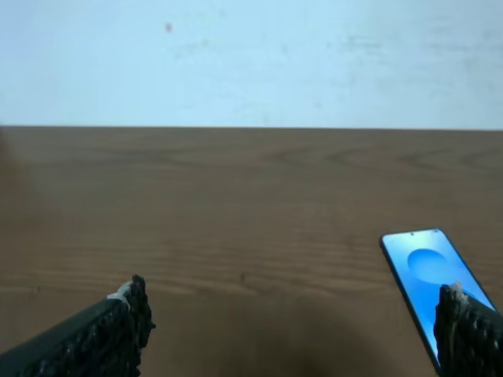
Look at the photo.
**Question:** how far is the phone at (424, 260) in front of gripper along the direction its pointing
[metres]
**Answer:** 0.213

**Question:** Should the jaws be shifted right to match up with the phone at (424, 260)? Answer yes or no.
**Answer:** yes

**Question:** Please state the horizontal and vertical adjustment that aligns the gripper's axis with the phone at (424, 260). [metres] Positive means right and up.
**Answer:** [0.133, -0.148]

